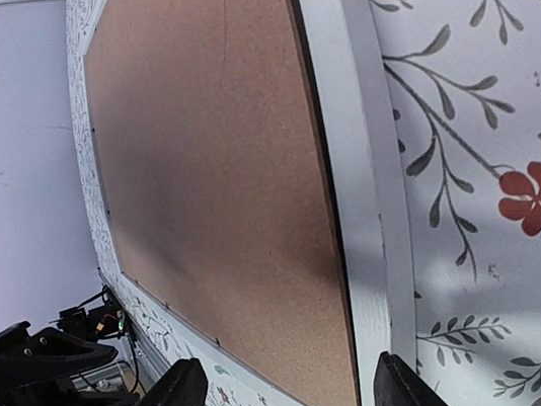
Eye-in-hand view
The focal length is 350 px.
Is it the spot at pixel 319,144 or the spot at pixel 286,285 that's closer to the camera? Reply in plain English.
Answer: The spot at pixel 319,144, by the look of it.
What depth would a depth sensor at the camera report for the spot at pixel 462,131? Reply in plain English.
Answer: 79 millimeters.
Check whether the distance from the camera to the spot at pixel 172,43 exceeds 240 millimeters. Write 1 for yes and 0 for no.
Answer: 0
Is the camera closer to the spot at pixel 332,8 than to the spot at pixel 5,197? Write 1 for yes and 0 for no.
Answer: 1
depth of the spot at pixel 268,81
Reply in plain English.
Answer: About 116 millimeters.
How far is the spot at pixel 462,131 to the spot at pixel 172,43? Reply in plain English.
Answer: Roughly 160 millimeters in a straight line.
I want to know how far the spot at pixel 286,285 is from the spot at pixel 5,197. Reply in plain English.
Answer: That's roughly 836 millimeters.
